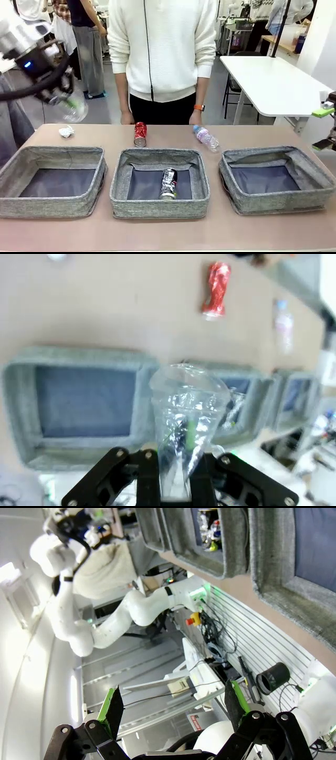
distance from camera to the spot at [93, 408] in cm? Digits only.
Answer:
36.4
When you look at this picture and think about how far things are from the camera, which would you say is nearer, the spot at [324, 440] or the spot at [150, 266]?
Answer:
spot at [150, 266]
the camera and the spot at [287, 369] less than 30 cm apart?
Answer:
No
